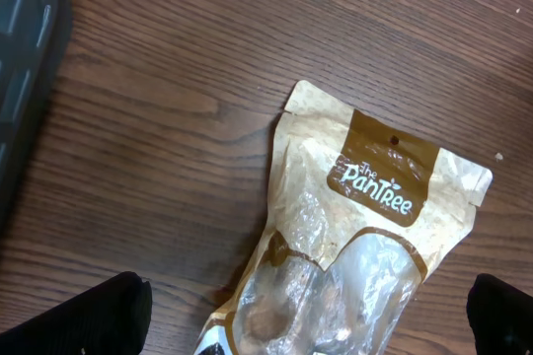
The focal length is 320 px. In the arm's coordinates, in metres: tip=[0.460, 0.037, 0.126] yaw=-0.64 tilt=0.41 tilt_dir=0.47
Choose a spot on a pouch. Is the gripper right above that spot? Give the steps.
Pouch: at (377, 237)
Spot straight below the gripper: (263, 213)
Gap right in the picture ≈ 0.076 m
Gap up in the picture ≈ -0.016 m
Picture right, in the arm's axes = (cos(yaw), sin(yaw)) = (cos(-0.64), sin(-0.64)) = (0.802, -0.597)
Picture up, in the arm's axes = (-sin(yaw), cos(yaw)) = (0.597, 0.802)
Move = gap right × picture right + gap up × picture up = 0.076 × (0.802, -0.597) + (-0.016) × (0.597, 0.802) = (0.051, -0.058) m
Target = tip + move = (0.460, 0.037) + (0.051, -0.058) = (0.511, -0.021) m
Distance to move = √(0.051² + (-0.058)²) = 0.077 m
Lined up (within 0.02 m)? 0.077 ≥ 0.02, so no
